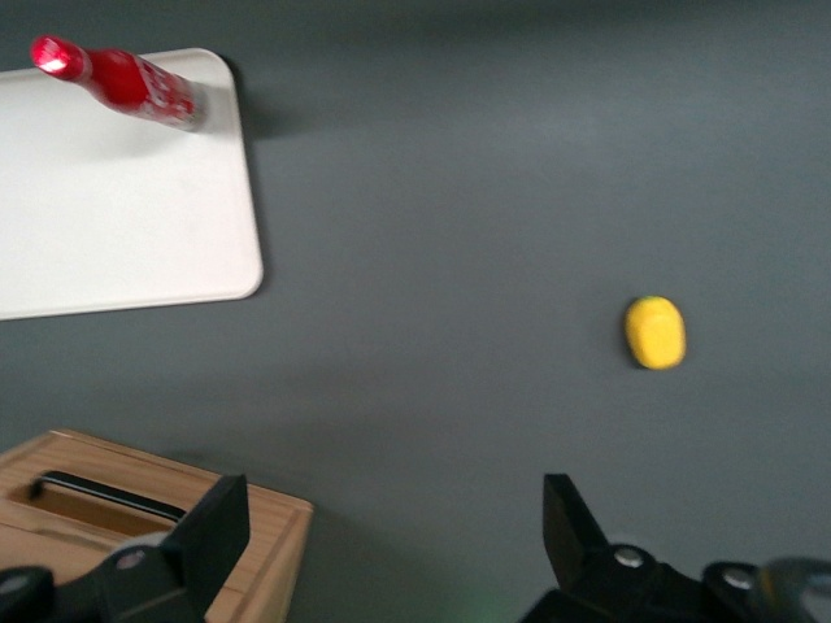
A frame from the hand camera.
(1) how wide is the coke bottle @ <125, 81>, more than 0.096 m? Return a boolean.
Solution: false
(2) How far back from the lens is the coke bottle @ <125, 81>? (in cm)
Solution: 40.7
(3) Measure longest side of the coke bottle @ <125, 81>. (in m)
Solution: 0.156
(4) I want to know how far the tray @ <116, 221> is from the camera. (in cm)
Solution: 56.4
